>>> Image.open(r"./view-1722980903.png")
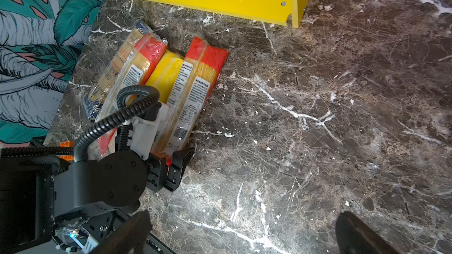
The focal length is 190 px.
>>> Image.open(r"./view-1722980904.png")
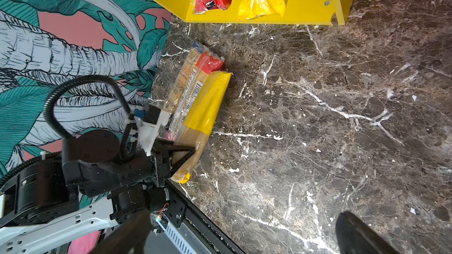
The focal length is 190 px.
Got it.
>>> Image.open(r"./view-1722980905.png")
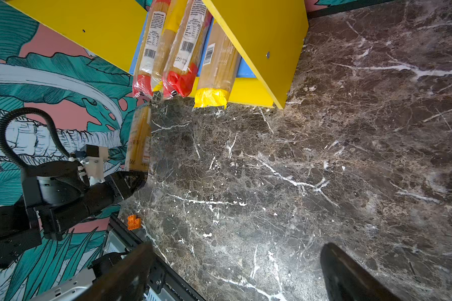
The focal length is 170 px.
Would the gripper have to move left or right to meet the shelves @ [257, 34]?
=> right
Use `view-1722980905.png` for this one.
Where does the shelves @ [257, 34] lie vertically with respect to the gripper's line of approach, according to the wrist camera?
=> 12.6 cm up
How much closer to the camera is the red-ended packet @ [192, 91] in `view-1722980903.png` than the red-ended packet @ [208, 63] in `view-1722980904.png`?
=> 9.0 cm
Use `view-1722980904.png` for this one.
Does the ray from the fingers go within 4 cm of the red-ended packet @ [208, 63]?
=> no
